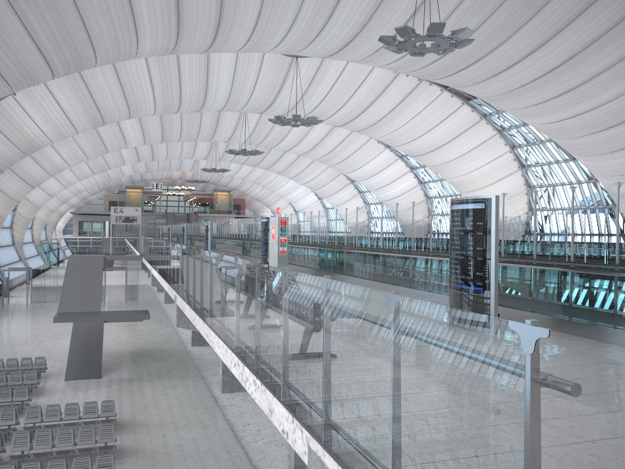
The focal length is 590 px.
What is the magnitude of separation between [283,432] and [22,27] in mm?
25086

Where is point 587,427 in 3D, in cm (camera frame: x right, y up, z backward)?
(193, -135, -409)

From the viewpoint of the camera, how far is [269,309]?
501 centimetres

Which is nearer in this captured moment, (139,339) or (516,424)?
(516,424)

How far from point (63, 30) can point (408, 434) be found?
1074 inches

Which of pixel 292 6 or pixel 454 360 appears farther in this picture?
pixel 292 6

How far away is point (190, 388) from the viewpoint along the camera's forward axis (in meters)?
23.7

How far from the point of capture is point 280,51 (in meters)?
34.5

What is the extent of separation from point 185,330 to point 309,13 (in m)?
21.0

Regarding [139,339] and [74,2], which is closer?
[74,2]

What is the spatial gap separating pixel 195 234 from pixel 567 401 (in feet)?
186

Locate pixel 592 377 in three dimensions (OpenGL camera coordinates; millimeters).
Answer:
(2662, -1358, -5543)

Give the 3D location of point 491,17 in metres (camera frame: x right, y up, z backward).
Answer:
(9.31, 11.25, -30.15)

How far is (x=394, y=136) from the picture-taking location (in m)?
53.7

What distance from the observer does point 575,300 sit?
26.2ft

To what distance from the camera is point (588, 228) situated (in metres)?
9.77

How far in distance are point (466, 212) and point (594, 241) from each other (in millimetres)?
2864

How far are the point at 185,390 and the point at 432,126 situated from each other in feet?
115

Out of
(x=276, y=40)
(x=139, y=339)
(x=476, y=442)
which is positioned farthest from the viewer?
(x=139, y=339)

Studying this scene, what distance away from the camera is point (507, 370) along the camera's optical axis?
1.95m

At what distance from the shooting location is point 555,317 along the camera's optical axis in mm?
8205

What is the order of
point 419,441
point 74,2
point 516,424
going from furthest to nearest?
1. point 74,2
2. point 419,441
3. point 516,424

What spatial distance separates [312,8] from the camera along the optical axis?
28.7 m
